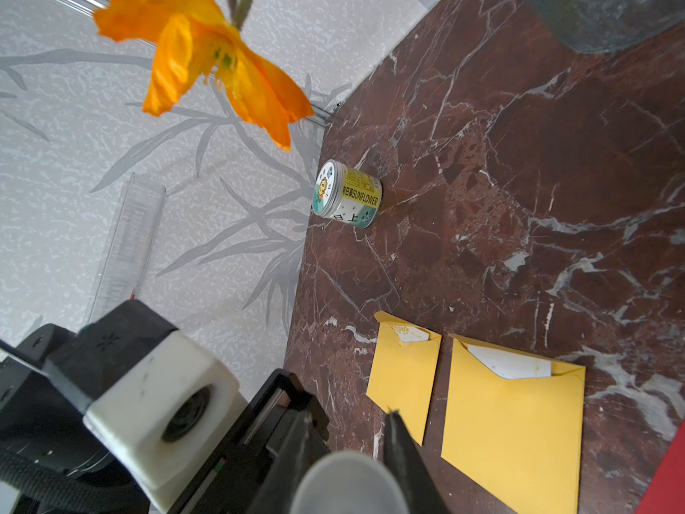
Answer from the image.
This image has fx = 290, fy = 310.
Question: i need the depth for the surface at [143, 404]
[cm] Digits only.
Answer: 8.2

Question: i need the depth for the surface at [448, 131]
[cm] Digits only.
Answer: 35.8

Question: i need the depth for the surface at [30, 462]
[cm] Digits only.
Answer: 13.7

